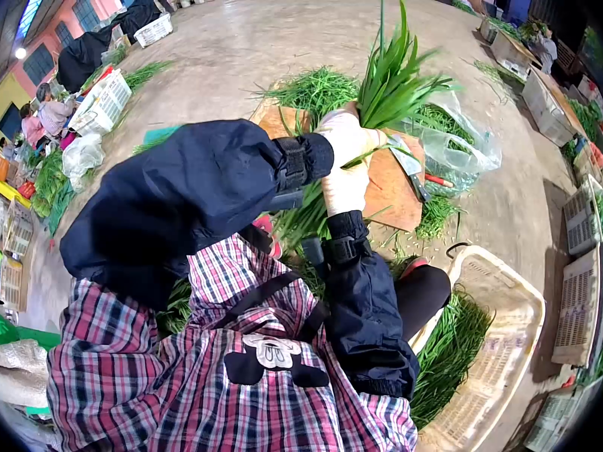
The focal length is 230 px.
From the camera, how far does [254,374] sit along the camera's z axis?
0.697ft

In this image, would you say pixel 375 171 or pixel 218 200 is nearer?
pixel 218 200

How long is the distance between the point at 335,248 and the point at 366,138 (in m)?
0.155

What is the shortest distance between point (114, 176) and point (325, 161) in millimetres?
207

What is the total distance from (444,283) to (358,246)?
265mm

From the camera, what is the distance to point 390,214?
61.9 cm

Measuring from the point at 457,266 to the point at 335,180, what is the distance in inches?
16.76

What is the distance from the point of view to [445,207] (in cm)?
86.1

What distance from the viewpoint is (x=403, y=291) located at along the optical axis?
41.3 centimetres

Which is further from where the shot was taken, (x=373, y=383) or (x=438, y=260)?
(x=438, y=260)

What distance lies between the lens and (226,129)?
0.595 ft

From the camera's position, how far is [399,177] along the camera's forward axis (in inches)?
25.77

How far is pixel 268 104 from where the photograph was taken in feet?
3.972

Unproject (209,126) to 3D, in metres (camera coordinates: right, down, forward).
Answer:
(-0.082, -0.088, 0.181)

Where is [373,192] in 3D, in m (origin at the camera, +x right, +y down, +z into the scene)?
(0.212, -0.095, 0.649)

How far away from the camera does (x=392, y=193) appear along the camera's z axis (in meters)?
0.638

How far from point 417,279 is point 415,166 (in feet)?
1.364

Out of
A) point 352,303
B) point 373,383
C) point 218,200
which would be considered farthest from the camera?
point 352,303

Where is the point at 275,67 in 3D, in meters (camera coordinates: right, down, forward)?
(-0.181, -1.158, 1.399)

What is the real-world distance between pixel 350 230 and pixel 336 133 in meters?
0.127

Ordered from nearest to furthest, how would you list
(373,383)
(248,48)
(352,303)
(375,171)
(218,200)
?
1. (218,200)
2. (373,383)
3. (352,303)
4. (375,171)
5. (248,48)

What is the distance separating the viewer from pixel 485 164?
56.4cm

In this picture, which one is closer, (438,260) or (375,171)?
(375,171)
